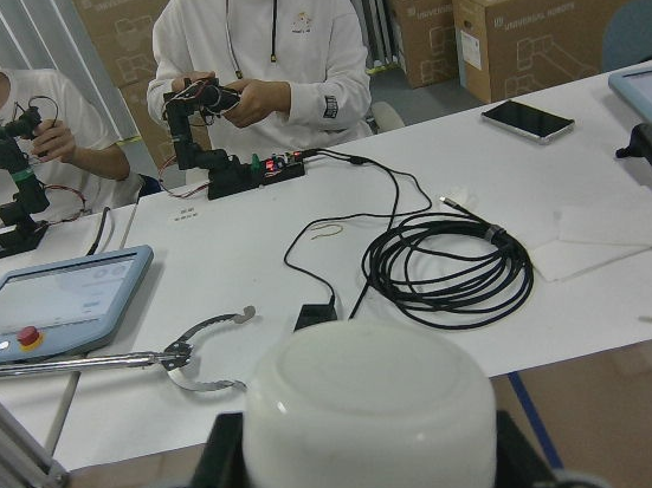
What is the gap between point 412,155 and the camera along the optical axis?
1024 millimetres

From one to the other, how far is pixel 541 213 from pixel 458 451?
0.760 m

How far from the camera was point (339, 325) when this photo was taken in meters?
0.148

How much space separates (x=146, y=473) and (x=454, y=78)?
2.811 meters

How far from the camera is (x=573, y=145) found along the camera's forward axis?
36.34 inches

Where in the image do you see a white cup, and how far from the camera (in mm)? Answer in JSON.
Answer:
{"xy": [368, 411], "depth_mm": 112}

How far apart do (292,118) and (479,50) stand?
5.042 ft

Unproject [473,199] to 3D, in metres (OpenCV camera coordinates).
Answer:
(0.234, -0.071, 0.873)

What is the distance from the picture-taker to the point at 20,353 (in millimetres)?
787

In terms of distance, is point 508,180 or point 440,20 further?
point 440,20

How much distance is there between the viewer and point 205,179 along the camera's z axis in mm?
1147

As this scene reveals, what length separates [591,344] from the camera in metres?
0.620

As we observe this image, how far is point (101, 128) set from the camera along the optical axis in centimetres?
147.7

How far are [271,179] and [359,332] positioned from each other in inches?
37.07

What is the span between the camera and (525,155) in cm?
93.4

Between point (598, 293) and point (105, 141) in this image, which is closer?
point (598, 293)

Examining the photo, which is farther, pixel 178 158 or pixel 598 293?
pixel 178 158

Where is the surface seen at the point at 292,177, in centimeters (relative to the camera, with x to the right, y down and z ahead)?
(-6.4, -12.8, 106.5)
